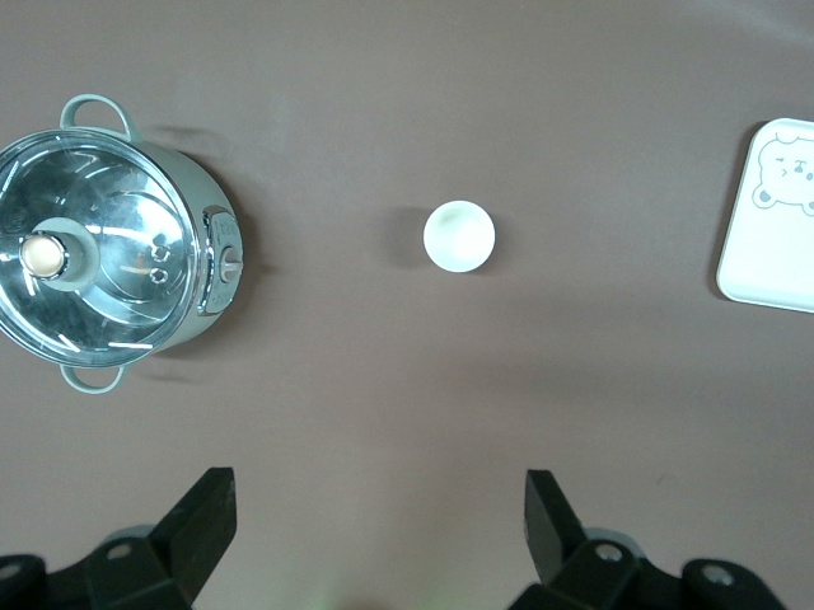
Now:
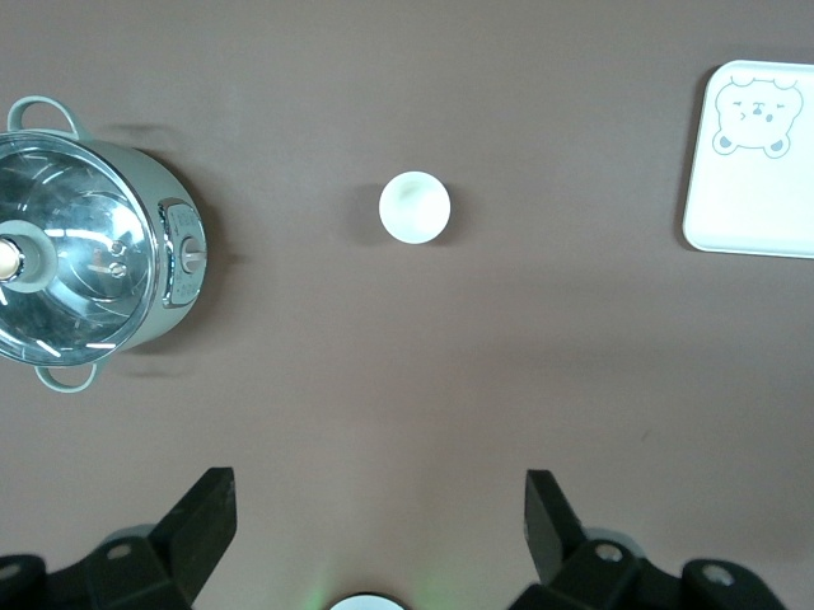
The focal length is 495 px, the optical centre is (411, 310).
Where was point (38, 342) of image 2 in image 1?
[67, 341]
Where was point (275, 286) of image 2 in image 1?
[305, 300]
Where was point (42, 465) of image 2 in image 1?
[48, 462]
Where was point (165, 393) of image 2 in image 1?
[183, 399]
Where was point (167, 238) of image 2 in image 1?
[209, 245]
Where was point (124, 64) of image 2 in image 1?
[175, 66]
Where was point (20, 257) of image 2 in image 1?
[65, 256]
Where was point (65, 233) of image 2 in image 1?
[102, 230]
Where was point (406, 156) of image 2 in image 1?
[450, 183]
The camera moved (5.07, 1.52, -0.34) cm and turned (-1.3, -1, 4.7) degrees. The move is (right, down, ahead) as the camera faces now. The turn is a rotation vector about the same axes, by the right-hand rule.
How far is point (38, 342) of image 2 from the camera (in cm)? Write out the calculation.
Match in image 1: (67, 341)
Lens distortion: small
Corrected for the turn = (67, 341) rotated by (1.3, 1, -4.7) degrees = (83, 357)
Disparity in x = 83 − 38 = 45 px
Pixels from centre = 83 − 411 = -328 px
Depth = (focal length × move right − pixels from centre × move ahead) ÷ disparity = (495 × 5.07 − (-328) × (-0.34)) ÷ 45 = (2509.65 − 111.52) ÷ 45 = 2398.13 ÷ 45 = 53.3 cm
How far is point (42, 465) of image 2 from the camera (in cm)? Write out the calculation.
Match in image 1: (48, 462)
Lens distortion: small
Corrected for the turn = (48, 462) rotated by (1.3, 1, -4.7) degrees = (77, 476)
Disparity in x = 77 − 42 = 35 px
Pixels from centre = 77 − 411 = -334 px
Depth = (focal length × move right − pixels from centre × move ahead) ÷ disparity = (495 × 5.07 − (-334) × (-0.34)) ÷ 35 = (2509.65 − 113.56) ÷ 35 = 2396.09 ÷ 35 = 68.5 cm
